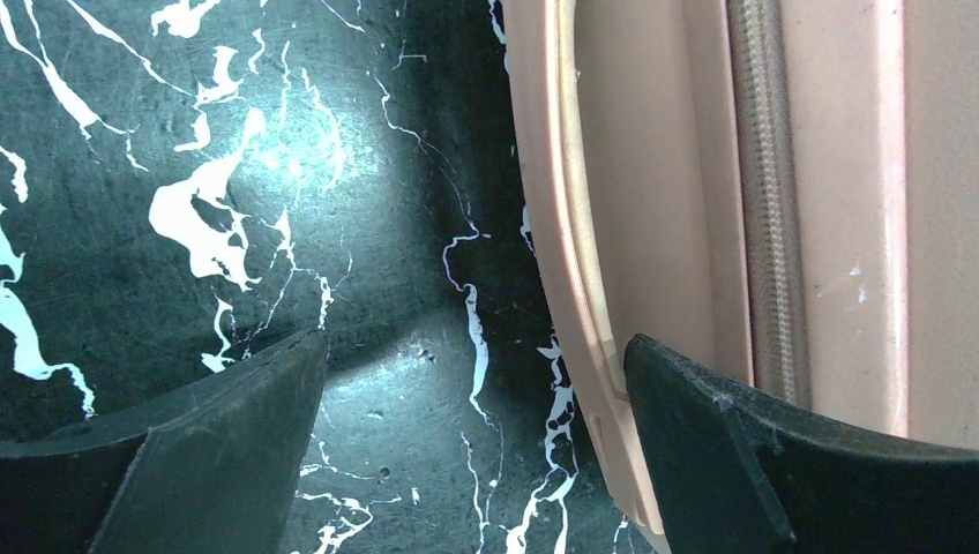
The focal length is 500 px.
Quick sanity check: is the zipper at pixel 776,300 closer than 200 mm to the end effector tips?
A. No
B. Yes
B.
